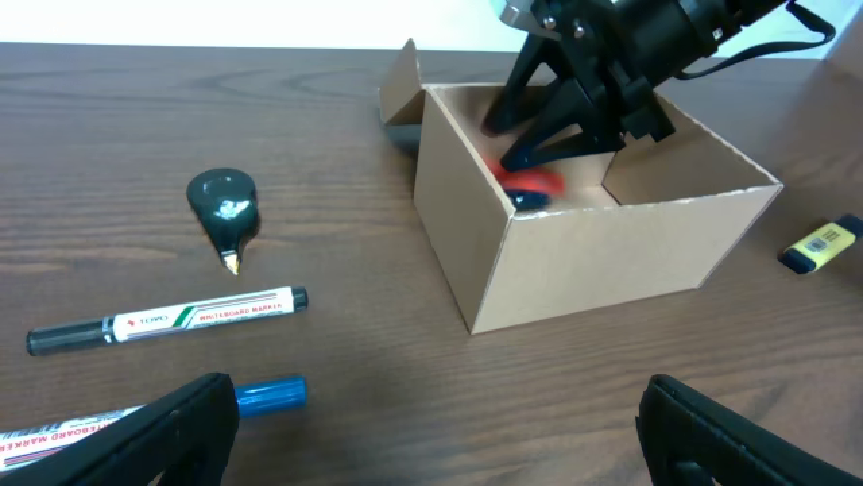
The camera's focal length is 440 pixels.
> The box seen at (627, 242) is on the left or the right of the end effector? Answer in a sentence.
To line up with the box seen at (627, 242), the gripper must shift right.
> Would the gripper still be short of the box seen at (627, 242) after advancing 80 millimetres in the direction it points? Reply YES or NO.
YES
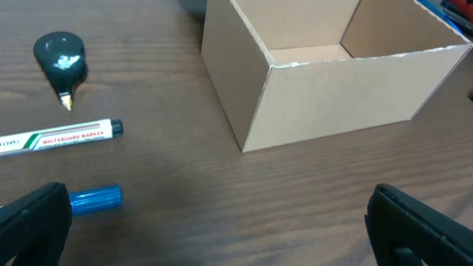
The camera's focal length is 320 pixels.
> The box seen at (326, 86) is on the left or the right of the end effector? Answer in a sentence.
To line up with the box, the gripper must shift right.
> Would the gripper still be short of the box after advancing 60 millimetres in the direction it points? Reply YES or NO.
YES
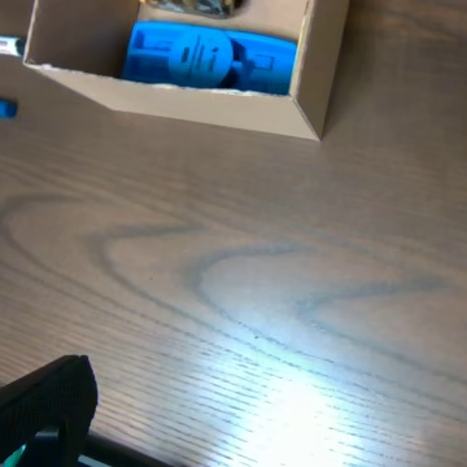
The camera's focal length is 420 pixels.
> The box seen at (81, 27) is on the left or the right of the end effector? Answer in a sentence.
To line up with the box, the gripper must shift left.
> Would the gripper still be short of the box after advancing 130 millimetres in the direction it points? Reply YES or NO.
YES
